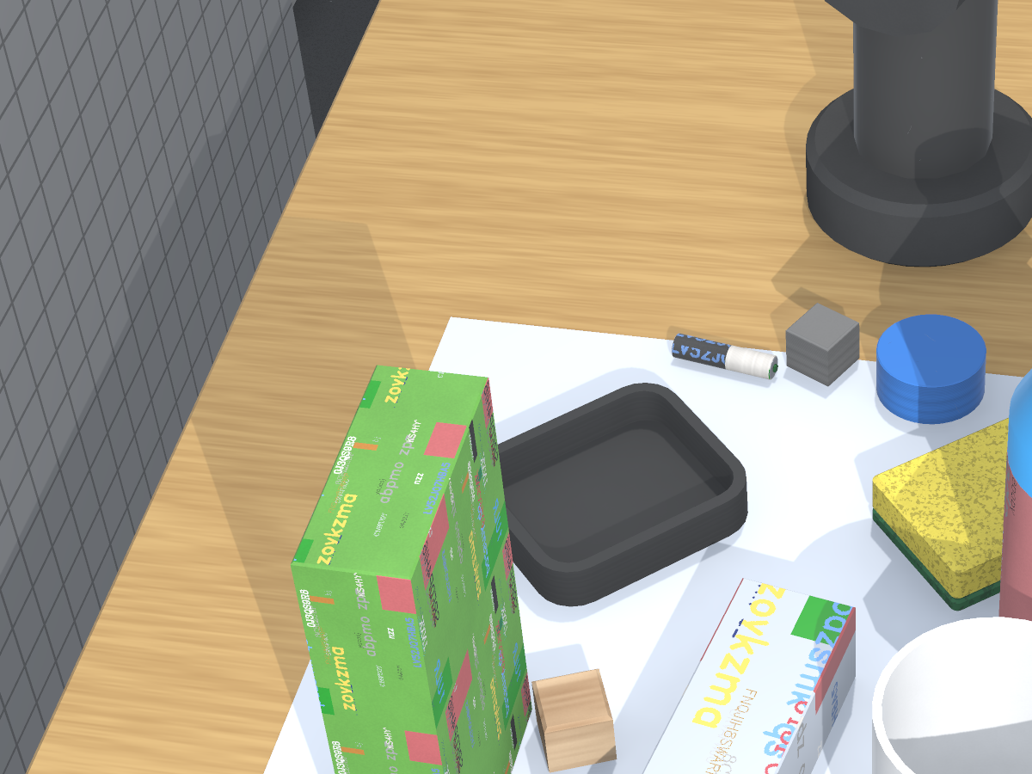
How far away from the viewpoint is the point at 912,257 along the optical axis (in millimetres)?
1148

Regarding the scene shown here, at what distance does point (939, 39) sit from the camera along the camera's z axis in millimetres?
1095

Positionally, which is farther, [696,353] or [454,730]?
[696,353]

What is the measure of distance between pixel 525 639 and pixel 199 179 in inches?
22.55

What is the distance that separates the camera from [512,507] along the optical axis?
1.065m

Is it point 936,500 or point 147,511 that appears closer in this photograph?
point 936,500

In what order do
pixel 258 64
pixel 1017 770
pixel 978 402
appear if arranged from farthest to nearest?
1. pixel 258 64
2. pixel 978 402
3. pixel 1017 770

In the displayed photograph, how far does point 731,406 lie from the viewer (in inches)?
43.38

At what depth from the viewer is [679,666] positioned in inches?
39.38

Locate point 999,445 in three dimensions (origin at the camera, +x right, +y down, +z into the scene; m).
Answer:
(0.189, 0.023, 1.037)

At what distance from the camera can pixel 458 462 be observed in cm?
85.2

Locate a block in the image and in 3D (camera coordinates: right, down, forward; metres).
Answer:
(822, 344), at (0.126, -0.017, 1.092)

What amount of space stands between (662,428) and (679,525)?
73mm

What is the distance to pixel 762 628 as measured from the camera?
0.958 m

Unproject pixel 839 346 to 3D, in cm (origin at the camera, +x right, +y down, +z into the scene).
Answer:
(13.3, -1.7, 109.7)

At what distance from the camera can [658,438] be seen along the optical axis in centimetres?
108.7

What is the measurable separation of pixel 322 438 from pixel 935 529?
26.3 centimetres

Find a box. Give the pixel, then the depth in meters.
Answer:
[415, 586], 0.818 meters

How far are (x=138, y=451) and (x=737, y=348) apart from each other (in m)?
0.463
